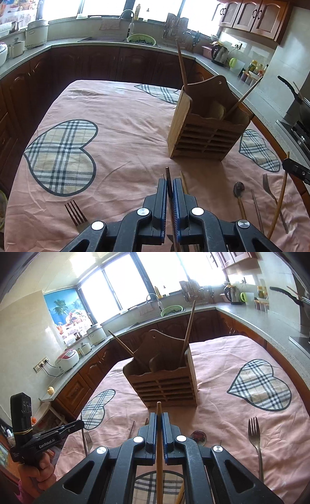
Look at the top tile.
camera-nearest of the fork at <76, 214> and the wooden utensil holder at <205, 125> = fork
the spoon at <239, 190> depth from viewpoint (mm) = 282
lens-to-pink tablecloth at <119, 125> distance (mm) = 383
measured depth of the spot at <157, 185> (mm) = 266
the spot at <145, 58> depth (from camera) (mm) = 1314
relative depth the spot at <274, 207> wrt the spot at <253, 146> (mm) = -192
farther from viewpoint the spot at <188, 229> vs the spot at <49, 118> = spot at <49, 118>
